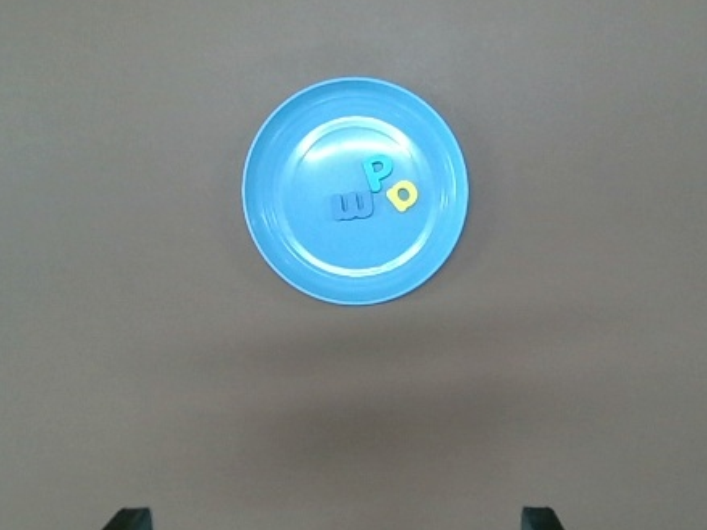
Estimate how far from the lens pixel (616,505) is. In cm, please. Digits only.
59.5
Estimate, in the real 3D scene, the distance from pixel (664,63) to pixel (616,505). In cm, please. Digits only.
41.8
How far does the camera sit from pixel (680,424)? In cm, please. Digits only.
58.2
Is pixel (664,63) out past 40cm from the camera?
yes
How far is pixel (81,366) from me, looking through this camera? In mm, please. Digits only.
606
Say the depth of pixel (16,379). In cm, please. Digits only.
61.1
